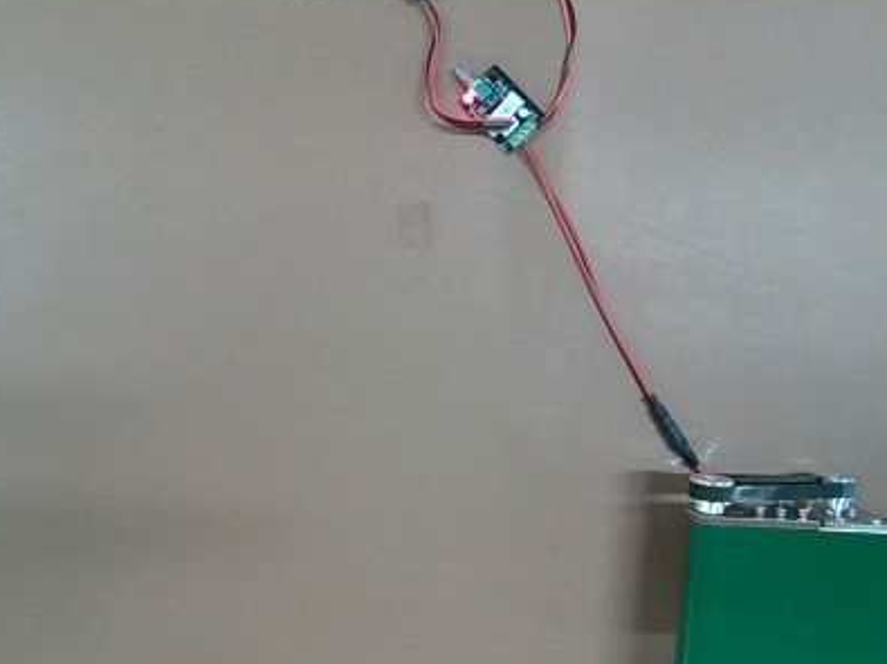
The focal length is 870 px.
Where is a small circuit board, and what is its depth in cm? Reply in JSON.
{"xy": [488, 97], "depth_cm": 56.7}
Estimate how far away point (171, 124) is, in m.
0.567
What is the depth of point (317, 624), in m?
0.609
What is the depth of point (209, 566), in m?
0.600
